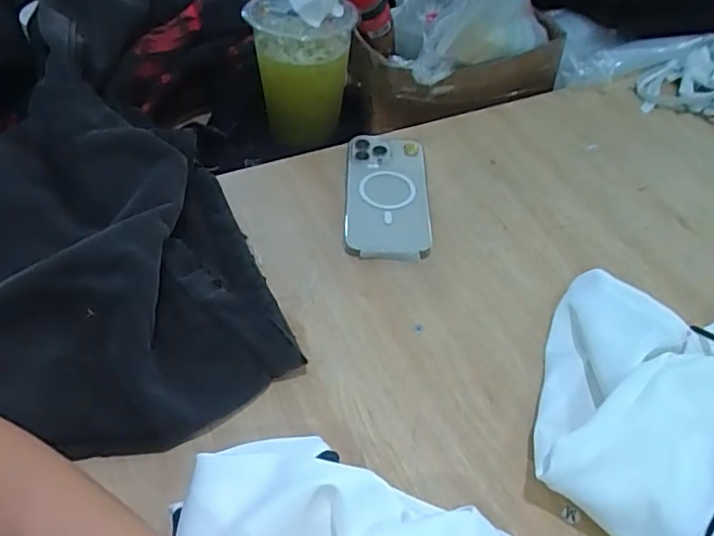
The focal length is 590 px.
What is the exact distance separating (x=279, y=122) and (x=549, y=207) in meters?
0.31

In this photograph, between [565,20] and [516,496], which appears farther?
[565,20]

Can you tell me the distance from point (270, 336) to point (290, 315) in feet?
0.20

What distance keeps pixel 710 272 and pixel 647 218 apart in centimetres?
7.5

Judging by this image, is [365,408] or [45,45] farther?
[45,45]

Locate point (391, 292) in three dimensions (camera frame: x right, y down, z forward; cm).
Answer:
(2.9, 2.1, 49.3)

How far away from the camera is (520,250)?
1.743 ft

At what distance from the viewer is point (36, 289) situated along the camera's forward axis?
0.41 meters

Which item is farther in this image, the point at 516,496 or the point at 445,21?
the point at 445,21

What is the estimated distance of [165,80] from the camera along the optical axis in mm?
632

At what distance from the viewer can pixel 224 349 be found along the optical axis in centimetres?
41.4

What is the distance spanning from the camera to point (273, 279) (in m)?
0.49

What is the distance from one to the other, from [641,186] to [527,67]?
195 mm

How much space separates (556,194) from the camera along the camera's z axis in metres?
0.58

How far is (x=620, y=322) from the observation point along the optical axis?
44.0cm

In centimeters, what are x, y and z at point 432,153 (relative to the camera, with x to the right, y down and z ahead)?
(8.0, -12.1, 62.0)

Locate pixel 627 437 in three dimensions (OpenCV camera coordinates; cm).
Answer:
(16.3, 10.2, 35.6)

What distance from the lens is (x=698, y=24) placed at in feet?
2.55

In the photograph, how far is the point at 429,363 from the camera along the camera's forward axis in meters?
0.45

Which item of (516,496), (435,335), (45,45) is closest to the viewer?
(516,496)

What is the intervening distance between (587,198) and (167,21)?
0.47 m

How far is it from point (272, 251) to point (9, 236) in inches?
7.83

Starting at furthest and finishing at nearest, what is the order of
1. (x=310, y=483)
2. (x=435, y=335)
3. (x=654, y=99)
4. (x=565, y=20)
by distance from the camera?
(x=565, y=20) > (x=654, y=99) > (x=435, y=335) > (x=310, y=483)
